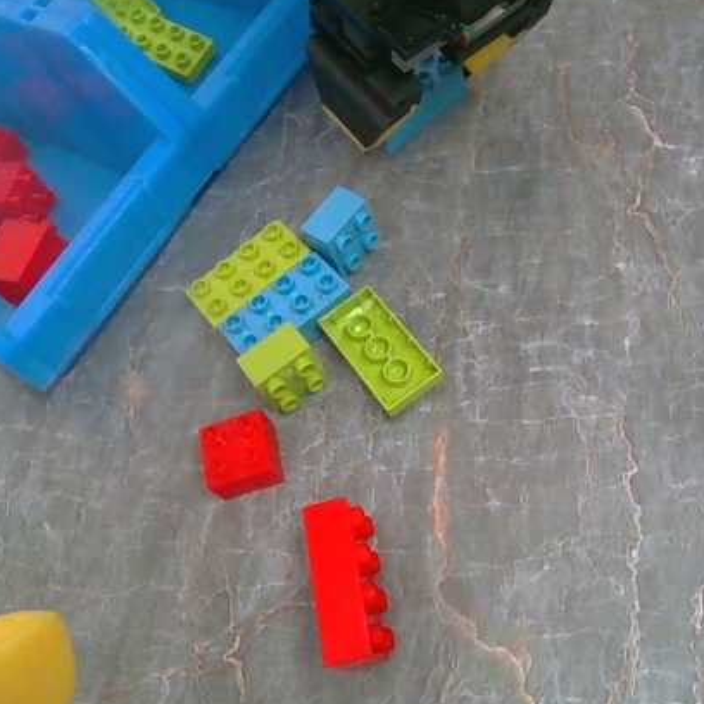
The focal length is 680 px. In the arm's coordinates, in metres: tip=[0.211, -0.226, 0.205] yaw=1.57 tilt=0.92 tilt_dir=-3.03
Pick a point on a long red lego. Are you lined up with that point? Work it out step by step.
Long red lego: pixel (345, 582)
Spot straight below the gripper: (487, 698)
Offset right in the image ≈ -0.051 m
Offset up in the image ≈ 0.041 m
Image right, in the arm's axes = (cos(yaw), sin(yaw)) = (cos(1.57), sin(1.57)) = (0.001, 1.000)
Image up, in the arm's axes = (-sin(yaw), cos(yaw)) = (-1.000, 0.001)
Move = offset right * image right + offset up * image up = -0.051 * (0.001, 1.000) + 0.041 * (-1.000, 0.001) = (-0.041, -0.051) m
New position = tip + move = (0.211, -0.226) + (-0.041, -0.051) = (0.170, -0.277) m
Length of the move = sqrt((-0.041)^2 + (-0.051)^2) = 0.065 m
Lined up (within 0.02 m)? 0.065 >= 0.02, so no
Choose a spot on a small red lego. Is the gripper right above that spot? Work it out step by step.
Small red lego: pixel (240, 452)
Spot straight below the gripper: (487, 698)
Offset right in the image ≈ -0.104 m
Offset up in the image ≈ 0.102 m
Image right, in the arm's axes = (cos(yaw), sin(yaw)) = (cos(1.57), sin(1.57)) = (0.001, 1.000)
Image up, in the arm's axes = (-sin(yaw), cos(yaw)) = (-1.000, 0.001)
Move = offset right * image right + offset up * image up = -0.104 * (0.001, 1.000) + 0.102 * (-1.000, 0.001) = (-0.102, -0.104) m
New position = tip + move = (0.211, -0.226) + (-0.102, -0.104) = (0.109, -0.330) m
Length of the move = sqrt((-0.102)^2 + (-0.104)^2) = 0.146 m
Lined up (within 0.02 m)? 0.146 >= 0.02, so no
